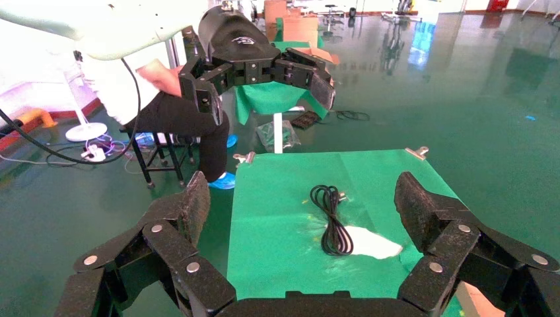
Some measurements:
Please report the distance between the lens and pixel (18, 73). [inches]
87.1
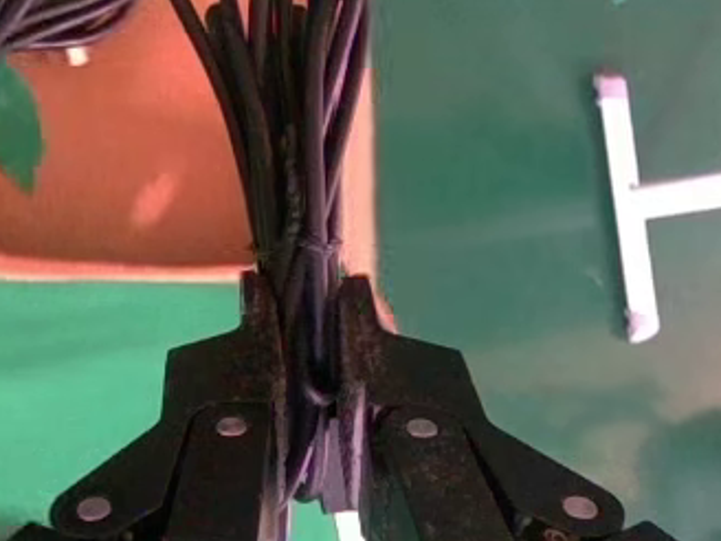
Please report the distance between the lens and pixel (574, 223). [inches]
25.3
